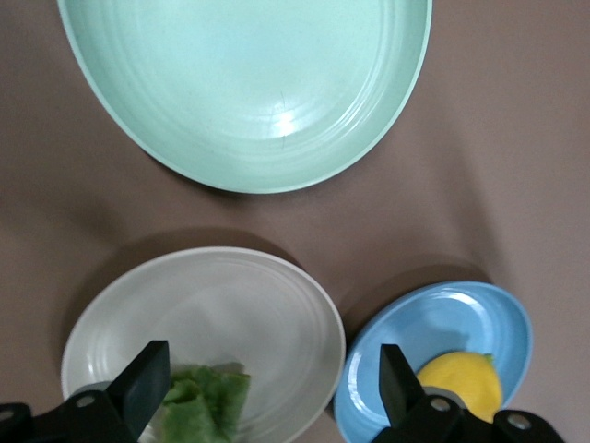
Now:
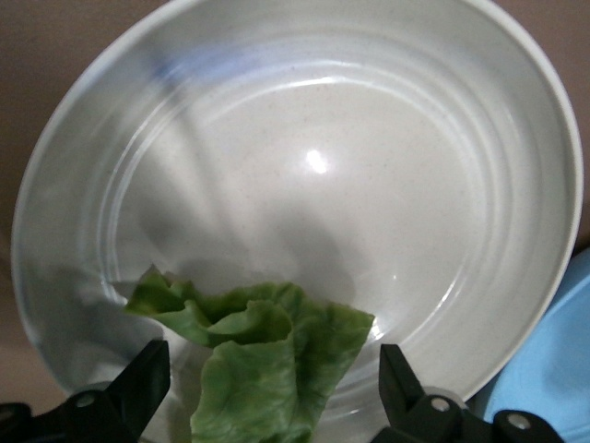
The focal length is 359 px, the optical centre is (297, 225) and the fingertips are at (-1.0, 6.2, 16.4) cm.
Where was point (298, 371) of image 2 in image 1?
[213, 412]
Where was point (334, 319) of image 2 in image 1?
[228, 382]
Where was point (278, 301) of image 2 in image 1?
[196, 377]
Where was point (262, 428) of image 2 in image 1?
out of view
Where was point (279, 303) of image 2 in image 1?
[195, 379]
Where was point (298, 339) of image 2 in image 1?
[212, 395]
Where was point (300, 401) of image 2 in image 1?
[218, 428]
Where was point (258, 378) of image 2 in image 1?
[188, 421]
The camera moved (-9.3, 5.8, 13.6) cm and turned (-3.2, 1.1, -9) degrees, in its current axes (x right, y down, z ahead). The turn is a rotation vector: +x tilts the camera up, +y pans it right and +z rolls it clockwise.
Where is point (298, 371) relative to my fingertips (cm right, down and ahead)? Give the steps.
In image 1: (213, 412)
Lens distortion: small
With the camera's turn undone = (213, 412) rotated by (3.2, -1.1, 9) degrees = (182, 373)
Parallax in x = 182 - 298 = -116 px
Pixels from centre = 182 - 297 = -115 px
Depth = (focal length * move right - pixels from centre * move ahead) / parallax = (359 * (-9.3) - (-115) * 13.6) / (-116) = (-3338.7 - (-1564)) / (-116) = -1774.7 / (-116) = 15.3 cm
Right of the camera = (x - centre x) * depth / focal length = (298 - 297) * 15.3 / 359 = 0.0 cm
Down from the camera = (y - centre y) * depth / focal length = (371 - 225) * 15.3 / 359 = 6.2 cm
Offset = (right, down, depth) - fingertips = (0.0, 6.2, 15.3) - (-1.0, 6.2, 16.4) = (1.0, 0.0, -1.1) cm
Would closing now pinch that exact spot? yes
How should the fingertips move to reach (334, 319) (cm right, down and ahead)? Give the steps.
In image 1: (228, 382)
Lens distortion: small
With the camera's turn undone = (228, 382) rotated by (3.2, -1.1, 9) degrees = (201, 346)
Parallax in x = 201 - 334 = -133 px
Pixels from centre = 201 - 297 = -96 px
Depth = (focal length * move right - pixels from centre * move ahead) / parallax = (359 * (-9.3) - (-96) * 13.6) / (-133) = (-3338.7 - (-1305.6)) / (-133) = -2033.1 / (-133) = 15.3 cm
Right of the camera = (x - centre x) * depth / focal length = (334 - 297) * 15.3 / 359 = 1.6 cm
Down from the camera = (y - centre y) * depth / focal length = (319 - 225) * 15.3 / 359 = 4.0 cm
Offset = (right, down, depth) - fingertips = (1.6, 4.0, 15.3) - (-1.0, 6.2, 16.4) = (2.6, -2.2, -1.1) cm
Would closing now pinch that exact spot? no
